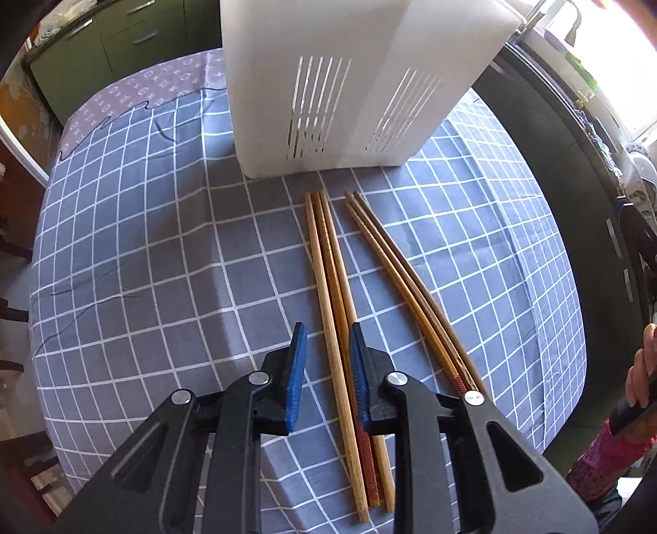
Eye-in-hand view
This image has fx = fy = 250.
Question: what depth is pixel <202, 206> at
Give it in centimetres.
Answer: 15.1 cm.

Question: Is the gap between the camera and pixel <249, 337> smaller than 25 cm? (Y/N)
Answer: Y.

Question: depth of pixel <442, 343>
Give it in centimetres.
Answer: 15.5 cm.

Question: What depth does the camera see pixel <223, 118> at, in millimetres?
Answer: 173 mm.

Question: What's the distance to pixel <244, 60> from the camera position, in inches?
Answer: 2.8 in.

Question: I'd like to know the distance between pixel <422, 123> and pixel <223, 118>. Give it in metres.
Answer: 0.157 m.

